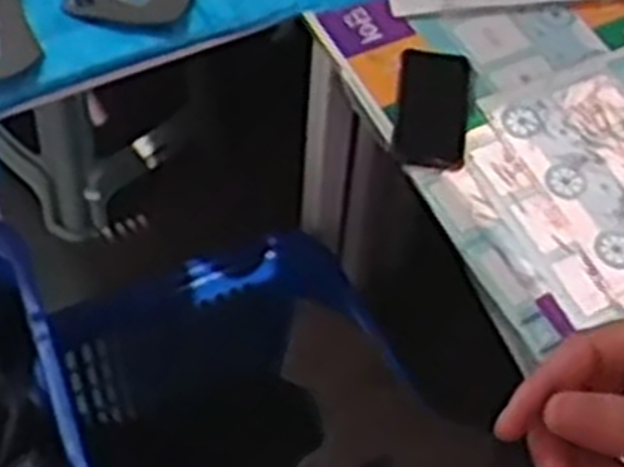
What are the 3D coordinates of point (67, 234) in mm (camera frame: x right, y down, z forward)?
(-429, 1, 2057)

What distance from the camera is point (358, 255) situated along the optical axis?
1631 millimetres

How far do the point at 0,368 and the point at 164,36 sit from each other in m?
0.41

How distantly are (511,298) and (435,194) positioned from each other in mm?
130

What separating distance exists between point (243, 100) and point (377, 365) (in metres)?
1.61

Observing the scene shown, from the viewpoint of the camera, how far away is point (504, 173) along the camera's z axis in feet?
3.90

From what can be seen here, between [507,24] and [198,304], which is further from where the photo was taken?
[198,304]

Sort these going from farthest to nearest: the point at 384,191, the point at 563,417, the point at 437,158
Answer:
the point at 384,191 → the point at 437,158 → the point at 563,417

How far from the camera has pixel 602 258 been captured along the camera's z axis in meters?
1.14

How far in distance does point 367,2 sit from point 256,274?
45.9 cm

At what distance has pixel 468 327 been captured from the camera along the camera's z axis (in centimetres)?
166.9

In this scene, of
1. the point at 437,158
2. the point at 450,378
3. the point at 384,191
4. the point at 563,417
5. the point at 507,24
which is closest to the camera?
the point at 563,417

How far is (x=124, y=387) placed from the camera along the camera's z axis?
165.2cm

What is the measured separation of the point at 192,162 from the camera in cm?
197.4

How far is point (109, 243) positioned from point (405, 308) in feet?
2.07

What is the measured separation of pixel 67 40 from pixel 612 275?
0.61 meters

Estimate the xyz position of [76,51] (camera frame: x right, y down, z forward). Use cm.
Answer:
(-24.7, -19.2, 122.3)

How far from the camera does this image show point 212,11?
128.7cm

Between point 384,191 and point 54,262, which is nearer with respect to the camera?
point 384,191

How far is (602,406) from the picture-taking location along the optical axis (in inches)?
17.52

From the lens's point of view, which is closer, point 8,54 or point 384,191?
point 8,54

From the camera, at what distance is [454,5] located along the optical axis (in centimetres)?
132.1

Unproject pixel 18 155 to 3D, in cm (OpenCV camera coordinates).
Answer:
(-49.0, -13.1, 195.1)
